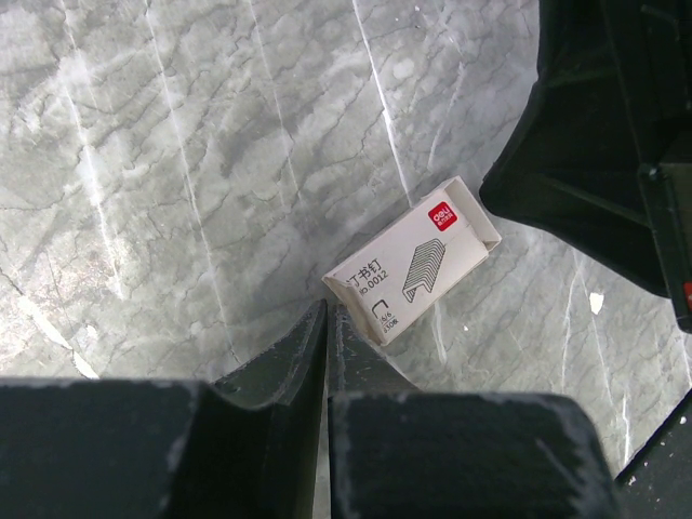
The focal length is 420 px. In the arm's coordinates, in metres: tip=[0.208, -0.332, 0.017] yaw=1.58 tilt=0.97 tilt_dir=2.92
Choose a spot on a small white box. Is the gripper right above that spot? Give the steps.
Small white box: at (407, 267)
Where the gripper would land: (324, 311)
Error right in the picture ~ 0.024 m
Error up in the picture ~ 0.016 m
Picture right, in the arm's axes = (cos(yaw), sin(yaw)) = (cos(1.58), sin(1.58)) = (-0.009, 1.000)
Picture up, in the arm's axes = (-sin(yaw), cos(yaw)) = (-1.000, -0.009)
Move = error right * picture right + error up * picture up = 0.024 * (-0.009, 1.000) + 0.016 * (-1.000, -0.009) = (-0.016, 0.024) m
Target = tip + move = (0.208, -0.332) + (-0.016, 0.024) = (0.192, -0.308) m
Length of the move = sqrt((-0.016)**2 + 0.024**2) = 0.029 m
Lined up (within 0.02 m)? 0.029 >= 0.02, so no
